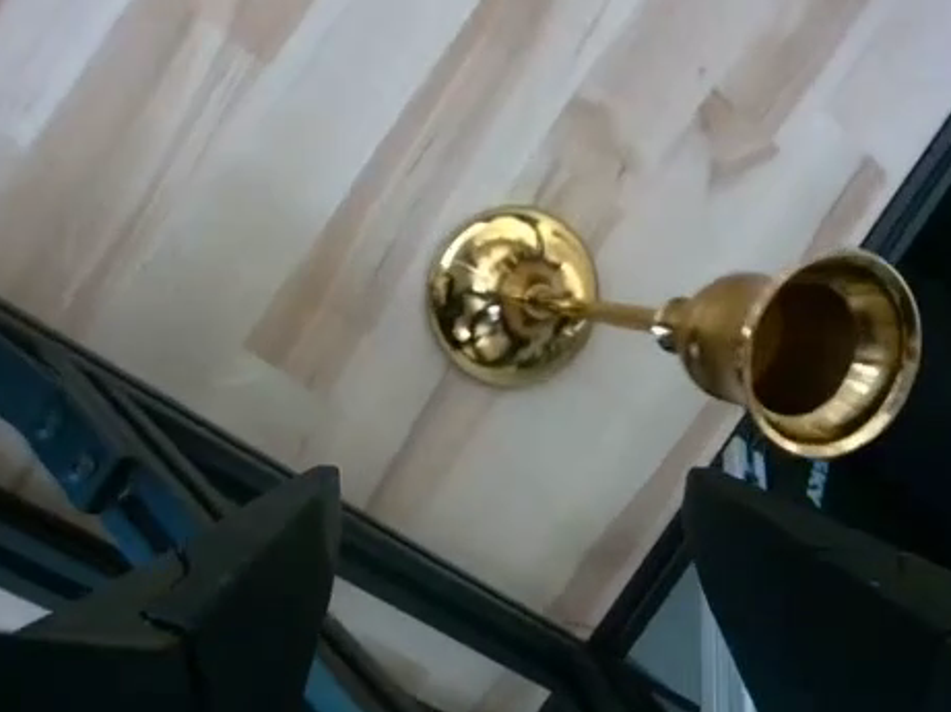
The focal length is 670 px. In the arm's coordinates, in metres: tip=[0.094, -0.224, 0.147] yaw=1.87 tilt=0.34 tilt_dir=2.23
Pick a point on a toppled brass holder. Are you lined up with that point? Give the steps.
Toppled brass holder: pixel (677, 329)
Where the gripper would land: (360, 345)
Gap right in the image ~ 0.038 m
Gap up in the image ~ 0.023 m
Image right, in the arm's axes = (cos(yaw), sin(yaw)) = (cos(1.87), sin(1.87)) = (-0.295, 0.956)
Image up, in the arm's axes = (-sin(yaw), cos(yaw)) = (-0.956, -0.295)
Move = gap right * image right + gap up * image up = 0.038 * (-0.295, 0.956) + 0.023 * (-0.956, -0.295) = (-0.033, 0.030) m
Target = tip + move = (0.094, -0.224) + (-0.033, 0.030) = (0.061, -0.194) m
Distance to move = sqrt((-0.033)**2 + 0.030**2) = 0.045 m
Lined up (within 0.02 m)? 0.045 >= 0.02, so no
